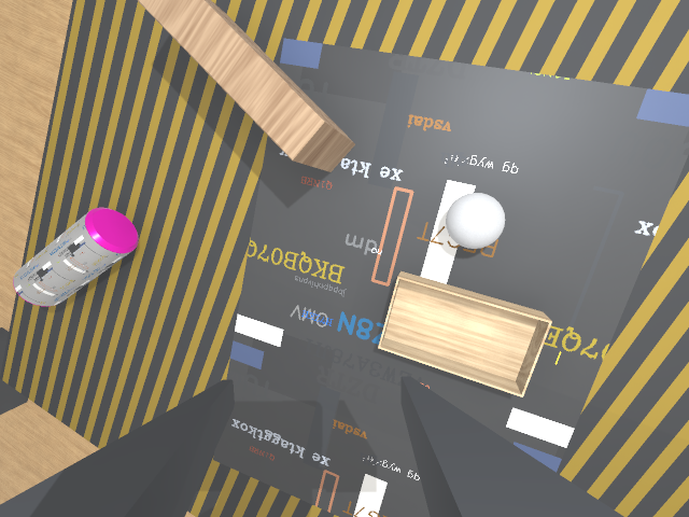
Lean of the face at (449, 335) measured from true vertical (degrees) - 90°
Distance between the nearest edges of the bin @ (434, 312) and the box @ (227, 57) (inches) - 4 inches
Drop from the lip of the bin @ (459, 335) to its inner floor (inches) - 1 inch
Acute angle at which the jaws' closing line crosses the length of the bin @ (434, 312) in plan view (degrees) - 15°
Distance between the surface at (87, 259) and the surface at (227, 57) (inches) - 10 inches
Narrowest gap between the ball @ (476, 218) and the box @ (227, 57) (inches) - 4 inches
